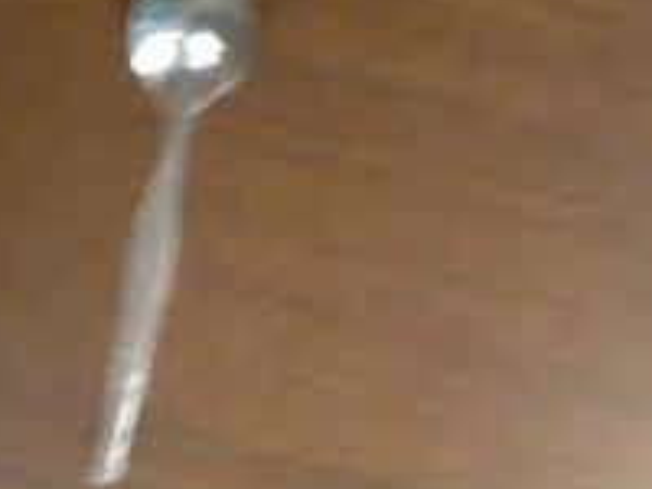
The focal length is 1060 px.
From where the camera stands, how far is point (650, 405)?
11.00 inches

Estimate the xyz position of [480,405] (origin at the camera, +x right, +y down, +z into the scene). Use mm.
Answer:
(41, 42, 280)

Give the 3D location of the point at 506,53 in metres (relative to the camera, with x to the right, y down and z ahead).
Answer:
(0.045, -0.047, 0.256)

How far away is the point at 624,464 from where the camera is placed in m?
0.284

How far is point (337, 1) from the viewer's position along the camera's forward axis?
0.253 metres

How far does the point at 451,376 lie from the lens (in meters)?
0.277

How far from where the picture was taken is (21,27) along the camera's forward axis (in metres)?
0.256

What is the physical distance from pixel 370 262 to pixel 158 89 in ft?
0.222

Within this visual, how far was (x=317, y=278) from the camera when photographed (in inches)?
10.67

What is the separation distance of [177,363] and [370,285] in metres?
0.054

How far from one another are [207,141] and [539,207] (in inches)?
3.33

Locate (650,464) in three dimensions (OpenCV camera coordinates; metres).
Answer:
(0.088, 0.059, 0.284)

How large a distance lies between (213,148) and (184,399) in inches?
2.62

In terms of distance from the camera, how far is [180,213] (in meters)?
0.267

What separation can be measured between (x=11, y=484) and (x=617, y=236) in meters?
0.171

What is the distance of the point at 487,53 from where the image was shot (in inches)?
10.08

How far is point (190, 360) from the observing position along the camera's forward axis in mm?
277
